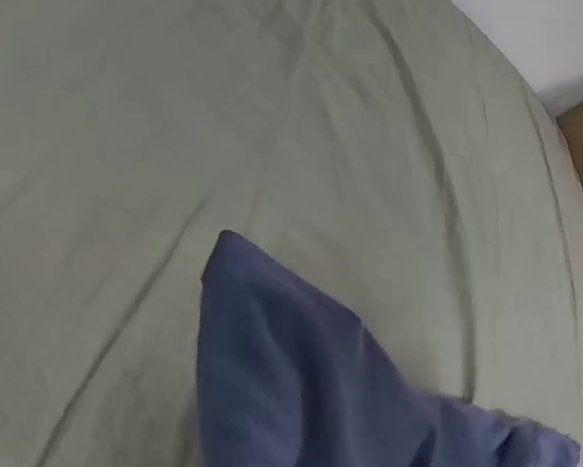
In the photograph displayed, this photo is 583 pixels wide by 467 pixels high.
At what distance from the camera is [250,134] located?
259 mm

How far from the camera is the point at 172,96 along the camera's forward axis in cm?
23.8

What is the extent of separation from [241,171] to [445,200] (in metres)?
0.21

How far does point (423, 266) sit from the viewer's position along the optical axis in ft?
1.02

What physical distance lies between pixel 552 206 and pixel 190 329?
673mm

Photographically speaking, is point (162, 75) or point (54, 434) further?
point (162, 75)

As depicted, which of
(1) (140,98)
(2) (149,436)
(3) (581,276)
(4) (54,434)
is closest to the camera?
(4) (54,434)

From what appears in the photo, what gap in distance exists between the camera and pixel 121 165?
19.8 centimetres

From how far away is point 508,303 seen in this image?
15.09 inches

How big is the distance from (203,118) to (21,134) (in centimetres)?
10.2

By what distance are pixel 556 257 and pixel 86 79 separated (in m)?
0.59

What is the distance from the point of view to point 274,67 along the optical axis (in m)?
0.31

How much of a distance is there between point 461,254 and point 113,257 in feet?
0.93

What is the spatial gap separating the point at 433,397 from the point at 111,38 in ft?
0.97

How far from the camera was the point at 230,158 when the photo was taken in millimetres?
241

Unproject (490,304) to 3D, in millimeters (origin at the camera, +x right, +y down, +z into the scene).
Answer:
(176, 54, 355)

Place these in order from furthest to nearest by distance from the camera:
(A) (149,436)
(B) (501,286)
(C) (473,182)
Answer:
(C) (473,182) > (B) (501,286) > (A) (149,436)

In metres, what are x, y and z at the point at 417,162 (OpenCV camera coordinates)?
(0.110, -0.066, 0.374)

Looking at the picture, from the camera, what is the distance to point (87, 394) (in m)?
0.14

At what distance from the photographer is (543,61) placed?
105.5 cm

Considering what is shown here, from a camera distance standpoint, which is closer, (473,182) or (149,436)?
(149,436)

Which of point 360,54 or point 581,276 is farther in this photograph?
point 581,276

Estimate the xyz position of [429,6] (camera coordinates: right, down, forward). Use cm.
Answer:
(25.8, -43.5, 73.5)
